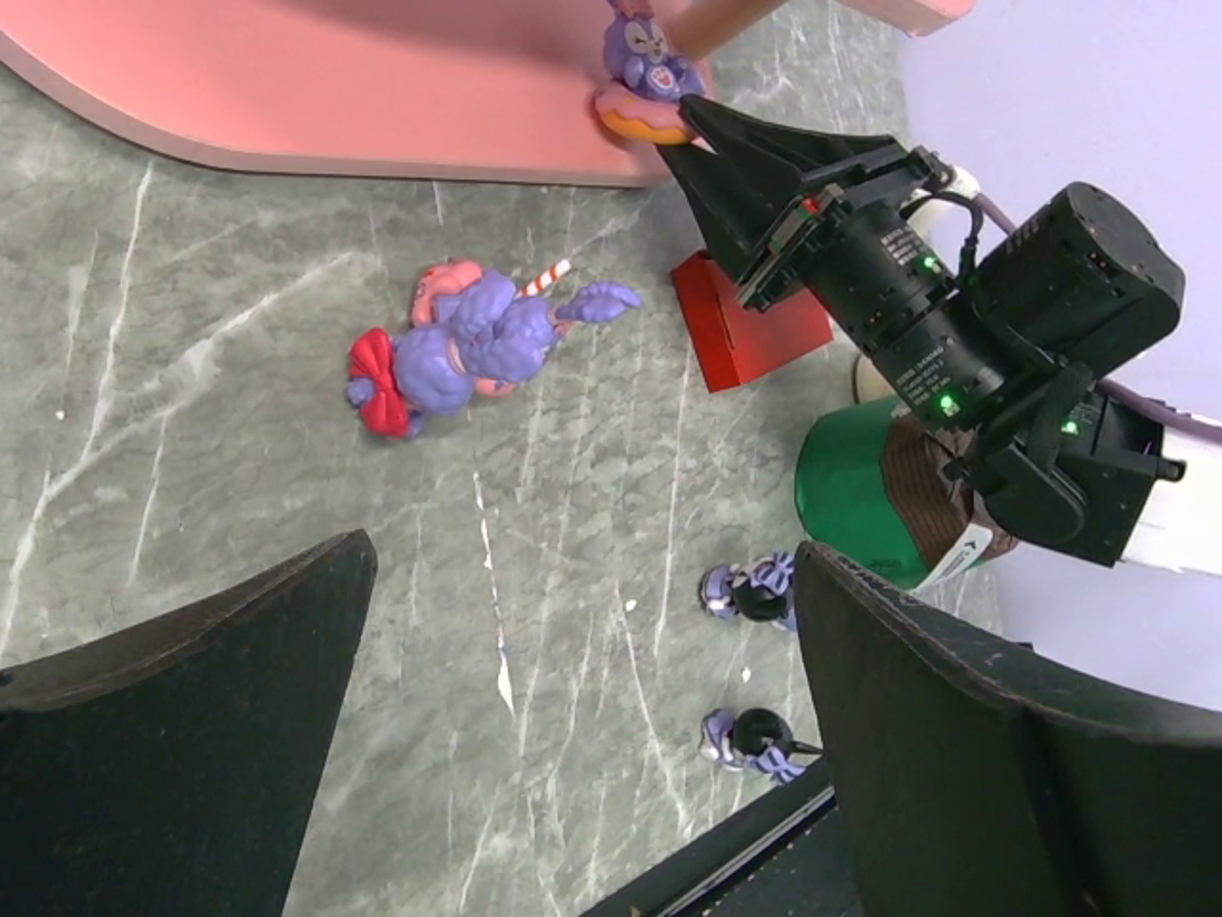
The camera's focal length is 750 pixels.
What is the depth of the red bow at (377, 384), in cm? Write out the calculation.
Physical span ~ 4.0 cm
Edges: (365, 335), (389, 433)
Span in pixels = sqrt((389 - 365)**2 + (433 - 335)**2) = 101 px
Distance from the camera = focal length * physical span / span in pixels = 750 * 4.0 / 101 = 29.7 cm
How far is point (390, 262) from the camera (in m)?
0.33
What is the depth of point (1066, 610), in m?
0.76
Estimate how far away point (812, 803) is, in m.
0.49
